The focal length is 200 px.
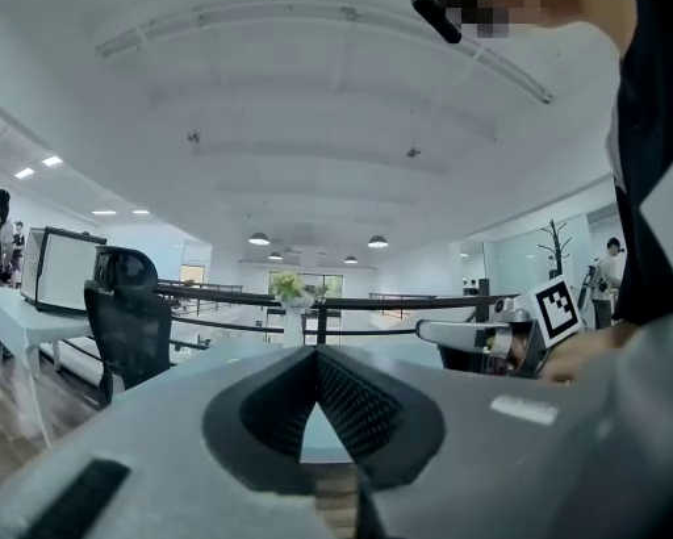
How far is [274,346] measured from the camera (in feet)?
3.330

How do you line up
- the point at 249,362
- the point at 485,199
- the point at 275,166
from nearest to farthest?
the point at 249,362
the point at 485,199
the point at 275,166

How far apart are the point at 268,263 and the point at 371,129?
5815mm

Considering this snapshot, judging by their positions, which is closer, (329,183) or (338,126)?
(338,126)

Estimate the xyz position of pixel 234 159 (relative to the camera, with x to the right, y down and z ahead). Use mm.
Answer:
(-2017, -2208, 3303)

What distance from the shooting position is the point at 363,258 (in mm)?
7385

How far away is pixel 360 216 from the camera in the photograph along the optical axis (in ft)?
18.092

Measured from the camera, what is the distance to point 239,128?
2.557 m

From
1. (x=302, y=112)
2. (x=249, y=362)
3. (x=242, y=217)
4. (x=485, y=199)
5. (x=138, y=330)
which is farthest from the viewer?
(x=242, y=217)

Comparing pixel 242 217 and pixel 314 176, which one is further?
pixel 242 217

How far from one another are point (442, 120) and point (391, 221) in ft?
11.248

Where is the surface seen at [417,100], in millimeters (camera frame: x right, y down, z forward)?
(1205, -2302, 2148)

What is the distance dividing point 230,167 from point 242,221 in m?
2.156

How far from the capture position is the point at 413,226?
206.39 inches

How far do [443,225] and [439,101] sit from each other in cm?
260.6

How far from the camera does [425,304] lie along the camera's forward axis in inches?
57.97

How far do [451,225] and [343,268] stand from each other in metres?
4.270

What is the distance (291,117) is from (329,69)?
98.8cm

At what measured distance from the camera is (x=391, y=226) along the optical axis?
6048mm

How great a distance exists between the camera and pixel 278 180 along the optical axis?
13.599 ft

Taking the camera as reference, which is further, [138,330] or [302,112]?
[302,112]

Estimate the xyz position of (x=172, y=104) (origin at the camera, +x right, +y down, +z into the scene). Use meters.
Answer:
(-2.352, -2.419, 1.741)

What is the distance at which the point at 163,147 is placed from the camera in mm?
2183
